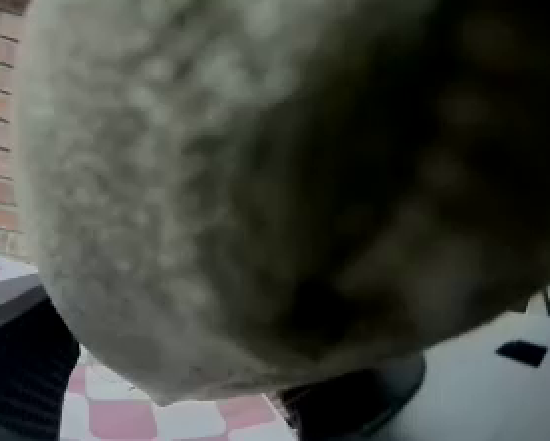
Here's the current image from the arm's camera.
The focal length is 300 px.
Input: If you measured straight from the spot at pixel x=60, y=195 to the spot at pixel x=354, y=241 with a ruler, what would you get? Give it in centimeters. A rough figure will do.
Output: 6 centimeters
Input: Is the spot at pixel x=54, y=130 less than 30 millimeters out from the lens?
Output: no
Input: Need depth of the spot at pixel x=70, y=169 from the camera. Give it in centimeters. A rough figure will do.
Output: 5 centimeters
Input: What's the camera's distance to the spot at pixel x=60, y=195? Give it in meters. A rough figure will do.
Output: 0.05 meters
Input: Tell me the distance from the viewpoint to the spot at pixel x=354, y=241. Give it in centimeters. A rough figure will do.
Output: 6 centimeters
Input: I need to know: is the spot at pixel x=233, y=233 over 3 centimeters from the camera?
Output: yes
